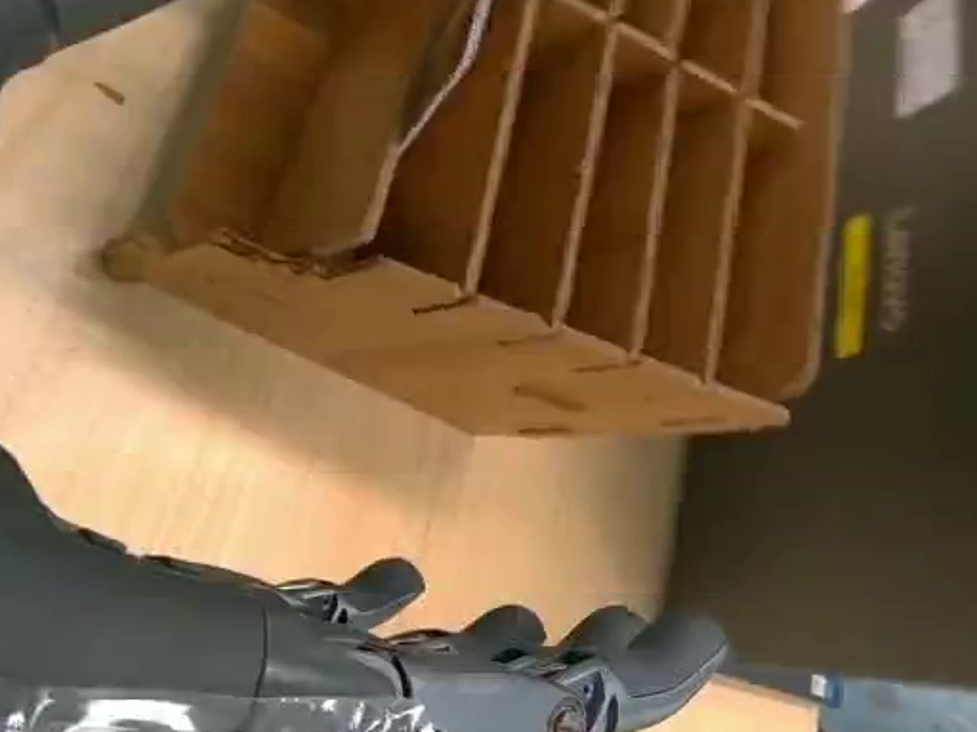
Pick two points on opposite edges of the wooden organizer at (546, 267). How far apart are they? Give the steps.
Physical size ≈ 21.0 cm
Edges: (165, 193), (831, 193)
Size in the image = 831 - 165 = 666 px
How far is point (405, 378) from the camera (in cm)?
28.0
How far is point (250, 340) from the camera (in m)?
0.27
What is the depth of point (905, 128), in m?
0.39
